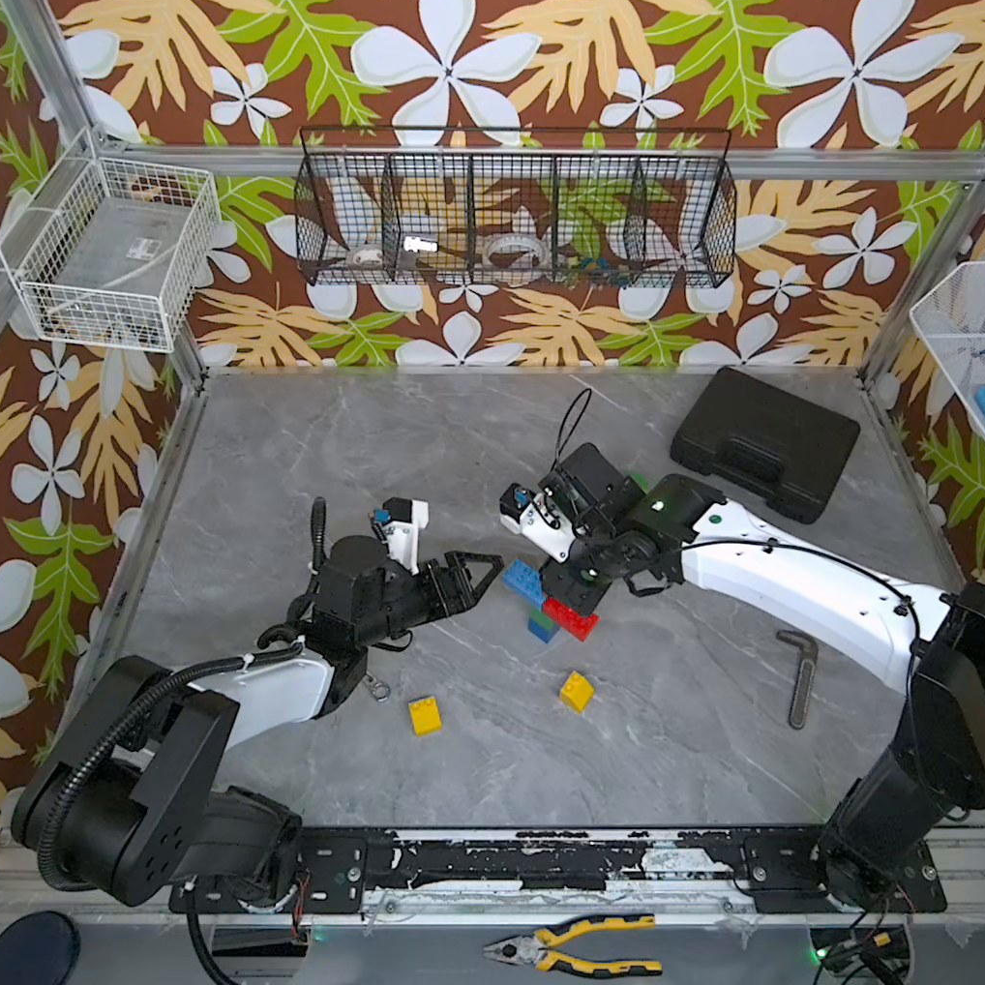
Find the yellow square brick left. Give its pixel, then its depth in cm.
(426, 713), 84.6 cm
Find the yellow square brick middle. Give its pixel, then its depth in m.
(578, 691), 0.868 m
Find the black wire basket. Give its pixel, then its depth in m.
(653, 209), 0.990 m
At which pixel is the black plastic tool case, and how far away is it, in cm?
(743, 424), 110.4 cm
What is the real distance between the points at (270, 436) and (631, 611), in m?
0.625
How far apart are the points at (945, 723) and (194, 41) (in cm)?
100.0
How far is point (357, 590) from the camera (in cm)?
69.5
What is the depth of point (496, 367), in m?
1.269
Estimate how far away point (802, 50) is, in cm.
85.2
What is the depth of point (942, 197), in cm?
101.6
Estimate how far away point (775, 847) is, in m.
0.773
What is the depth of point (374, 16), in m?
0.811
